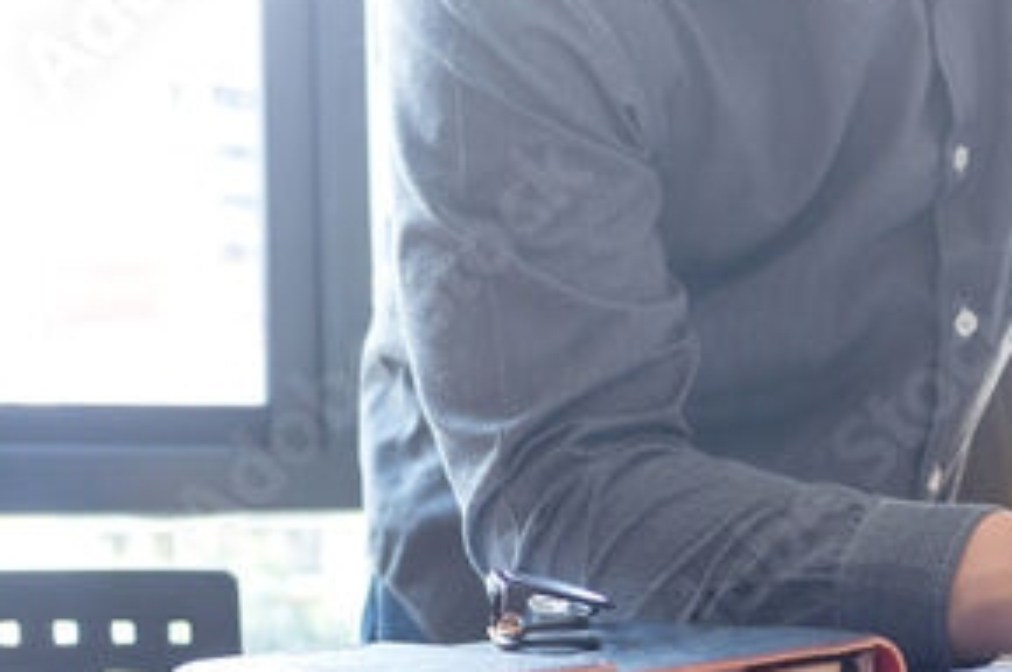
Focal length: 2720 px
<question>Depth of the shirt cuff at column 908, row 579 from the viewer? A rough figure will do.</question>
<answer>0.87 m</answer>
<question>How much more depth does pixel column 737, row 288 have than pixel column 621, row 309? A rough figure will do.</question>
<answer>0.14 m</answer>
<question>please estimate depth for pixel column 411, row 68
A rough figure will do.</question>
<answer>0.98 m</answer>
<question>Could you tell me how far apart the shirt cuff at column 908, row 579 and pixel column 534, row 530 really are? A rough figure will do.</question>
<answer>0.15 m</answer>
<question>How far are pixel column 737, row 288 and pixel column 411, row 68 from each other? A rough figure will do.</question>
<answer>0.17 m</answer>
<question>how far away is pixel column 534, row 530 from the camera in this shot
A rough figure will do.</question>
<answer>0.94 m</answer>
